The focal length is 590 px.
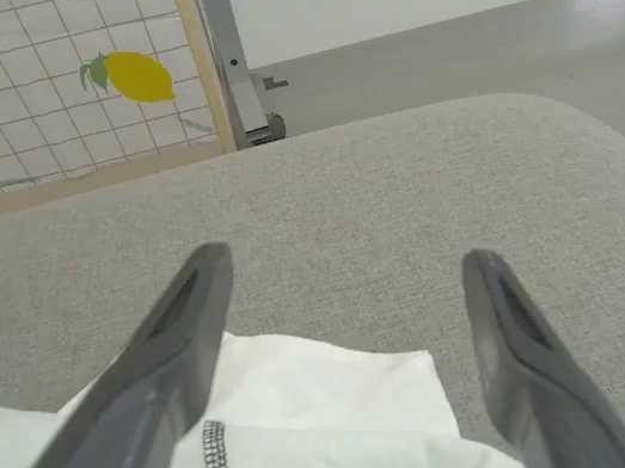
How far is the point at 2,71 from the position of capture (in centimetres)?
77.8

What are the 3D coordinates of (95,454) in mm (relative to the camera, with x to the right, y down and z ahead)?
(-25, 25, 69)

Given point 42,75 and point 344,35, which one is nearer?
point 42,75

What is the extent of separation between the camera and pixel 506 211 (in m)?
0.333

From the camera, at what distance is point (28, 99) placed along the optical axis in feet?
2.670

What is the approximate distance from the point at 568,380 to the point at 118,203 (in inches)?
13.60

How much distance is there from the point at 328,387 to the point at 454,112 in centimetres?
24.7

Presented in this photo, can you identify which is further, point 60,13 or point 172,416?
point 60,13

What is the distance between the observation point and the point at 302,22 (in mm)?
1006

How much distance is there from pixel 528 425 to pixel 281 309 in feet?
0.722

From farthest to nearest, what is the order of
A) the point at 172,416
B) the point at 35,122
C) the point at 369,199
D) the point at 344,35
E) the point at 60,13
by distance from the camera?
the point at 344,35, the point at 35,122, the point at 60,13, the point at 369,199, the point at 172,416

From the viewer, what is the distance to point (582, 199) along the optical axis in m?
0.340

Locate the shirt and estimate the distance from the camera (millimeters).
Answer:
(326,450), 213 millimeters

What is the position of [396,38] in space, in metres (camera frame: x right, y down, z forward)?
(0.163, -0.379, 1.123)

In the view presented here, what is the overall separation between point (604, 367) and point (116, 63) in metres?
0.737

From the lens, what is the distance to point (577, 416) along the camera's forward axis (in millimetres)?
74

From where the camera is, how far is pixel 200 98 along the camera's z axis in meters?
0.869

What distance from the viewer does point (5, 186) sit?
2.955ft
